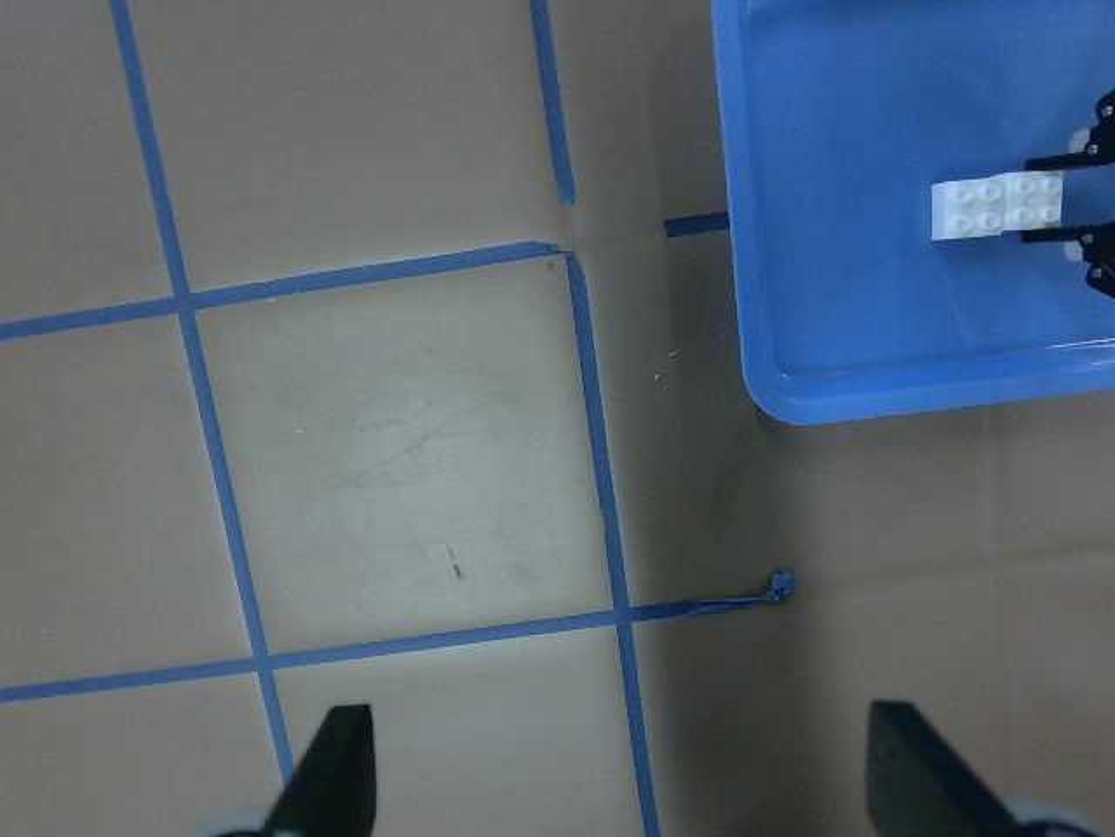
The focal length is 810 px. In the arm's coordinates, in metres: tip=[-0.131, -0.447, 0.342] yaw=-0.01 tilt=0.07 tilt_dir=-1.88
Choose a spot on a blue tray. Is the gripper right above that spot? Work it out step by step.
Blue tray: pixel (858, 103)
Going straight down, the gripper lands at: (594, 416)
Offset right in the image ≈ 0.154 m
Offset up in the image ≈ 0.183 m
Image right, in the arm's axes = (cos(yaw), sin(yaw)) = (cos(-0.01), sin(-0.01)) = (1.000, -0.010)
Image up, in the arm's axes = (-sin(yaw), cos(yaw)) = (0.010, 1.000)
Move = offset right * image right + offset up * image up = 0.154 * (1.000, -0.010) + 0.183 * (0.010, 1.000) = (0.156, 0.181) m
Goal = tip + move = (-0.131, -0.447) + (0.156, 0.181) = (0.025, -0.266) m
Distance to move = sqrt(0.156^2 + 0.181^2) = 0.239 m
Lined up (within 0.02 m)? 0.239 >= 0.02, so no
